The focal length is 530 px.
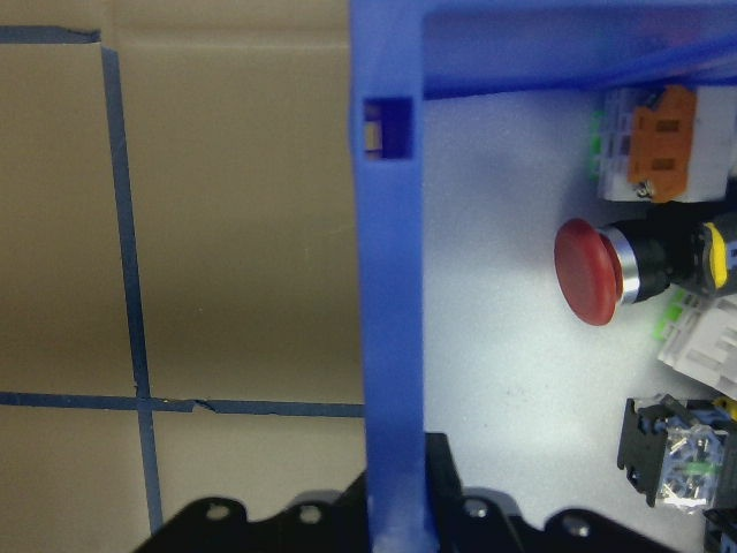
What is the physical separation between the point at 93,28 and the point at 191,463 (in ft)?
0.94

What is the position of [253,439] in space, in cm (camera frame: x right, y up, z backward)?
(-8.3, -11.4, -36.9)

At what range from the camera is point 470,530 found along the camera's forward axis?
0.351 ft

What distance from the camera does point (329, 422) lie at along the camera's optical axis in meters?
0.36

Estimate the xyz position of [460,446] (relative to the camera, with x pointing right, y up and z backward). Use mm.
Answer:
(49, -96, -301)

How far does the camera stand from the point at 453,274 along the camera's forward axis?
0.28m

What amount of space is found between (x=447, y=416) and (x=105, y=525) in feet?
0.92

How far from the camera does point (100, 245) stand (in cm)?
34.2

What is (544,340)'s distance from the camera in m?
0.28

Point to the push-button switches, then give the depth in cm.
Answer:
(616, 271), 22.9 cm

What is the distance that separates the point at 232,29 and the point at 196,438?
267mm

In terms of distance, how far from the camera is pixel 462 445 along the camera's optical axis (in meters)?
0.30

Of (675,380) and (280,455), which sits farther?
(280,455)

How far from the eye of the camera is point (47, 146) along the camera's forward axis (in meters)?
0.33

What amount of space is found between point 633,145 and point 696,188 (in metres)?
0.03

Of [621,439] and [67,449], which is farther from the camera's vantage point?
[67,449]

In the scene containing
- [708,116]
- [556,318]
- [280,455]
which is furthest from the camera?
[280,455]

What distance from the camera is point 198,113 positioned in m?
0.32
